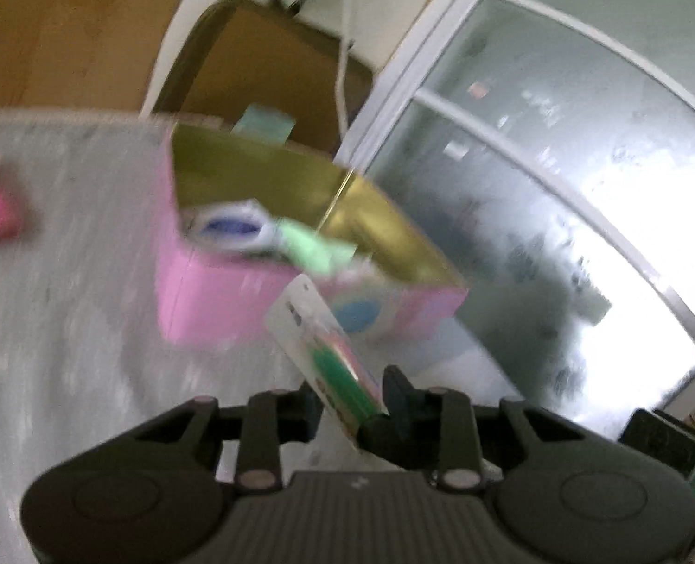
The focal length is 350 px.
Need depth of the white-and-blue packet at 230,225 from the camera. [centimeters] ~31.1 centimeters
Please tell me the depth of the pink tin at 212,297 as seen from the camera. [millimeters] ~197 millimeters
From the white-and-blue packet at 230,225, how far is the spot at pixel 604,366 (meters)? ~0.538 meters
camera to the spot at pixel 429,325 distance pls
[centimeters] ~35.0 centimeters
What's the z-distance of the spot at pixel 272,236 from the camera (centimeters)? ~32.2 centimeters
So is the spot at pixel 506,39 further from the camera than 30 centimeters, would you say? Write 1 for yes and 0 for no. 1
